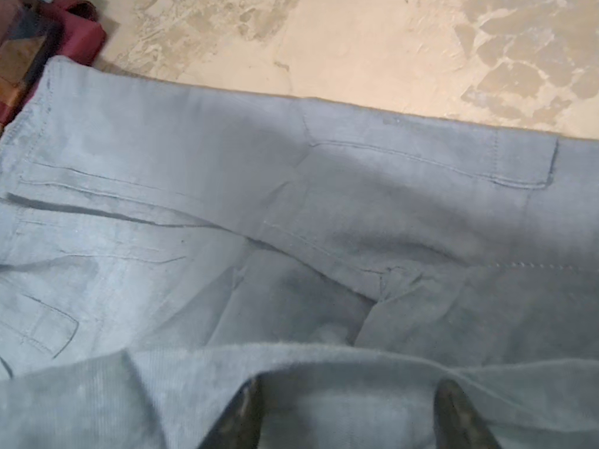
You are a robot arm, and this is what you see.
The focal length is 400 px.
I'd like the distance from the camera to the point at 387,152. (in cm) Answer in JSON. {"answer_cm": 20.0}
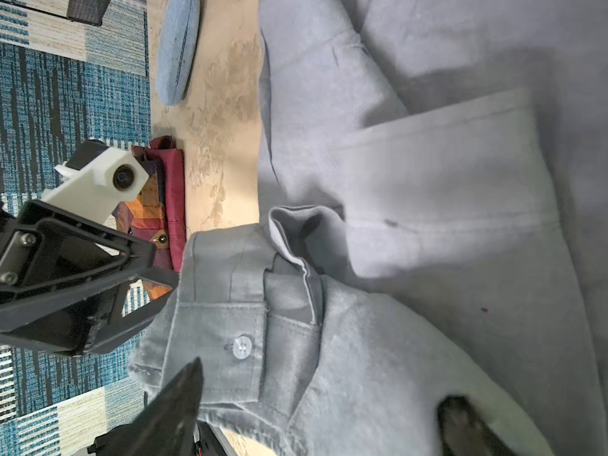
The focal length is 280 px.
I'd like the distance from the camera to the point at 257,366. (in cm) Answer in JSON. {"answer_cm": 16.5}
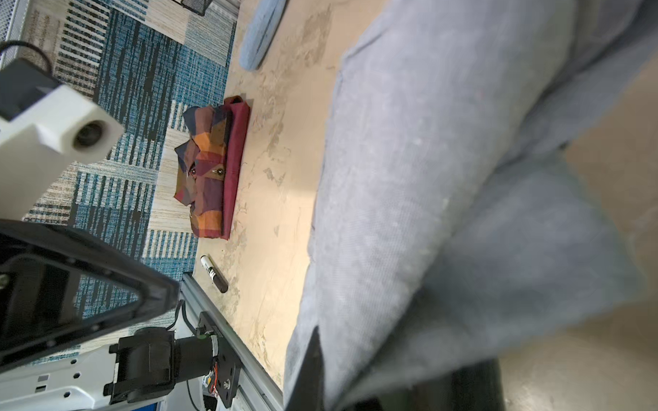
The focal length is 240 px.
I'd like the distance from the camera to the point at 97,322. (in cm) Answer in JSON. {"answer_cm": 12.7}
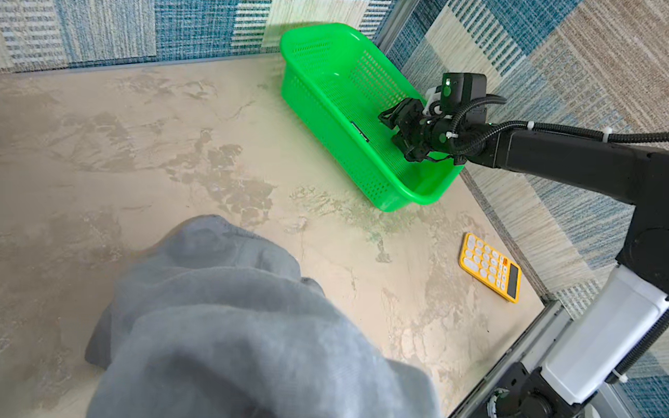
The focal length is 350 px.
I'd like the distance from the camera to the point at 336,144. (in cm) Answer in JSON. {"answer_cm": 64.6}
